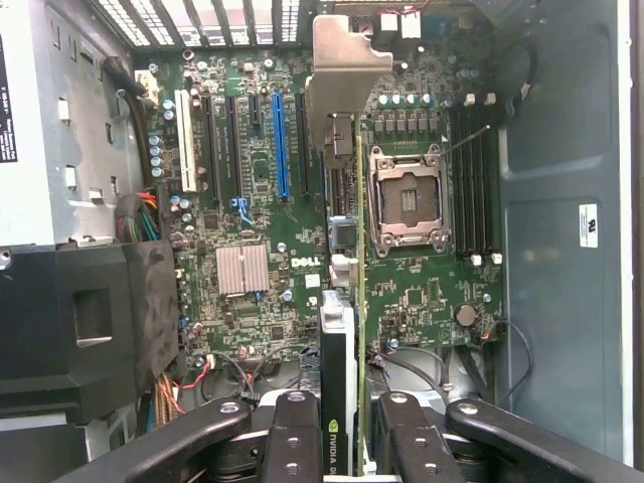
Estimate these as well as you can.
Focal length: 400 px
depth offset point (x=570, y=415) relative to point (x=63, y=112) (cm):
7.6
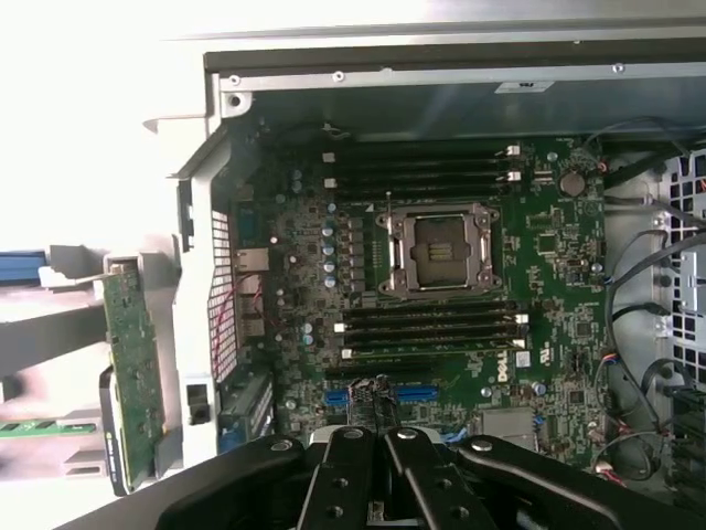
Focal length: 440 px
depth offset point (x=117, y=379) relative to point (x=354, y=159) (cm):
-5.8
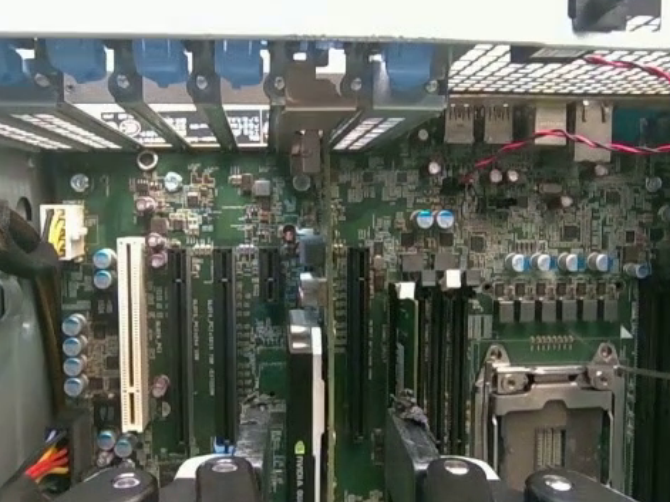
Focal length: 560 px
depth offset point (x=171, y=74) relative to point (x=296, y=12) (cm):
2.9
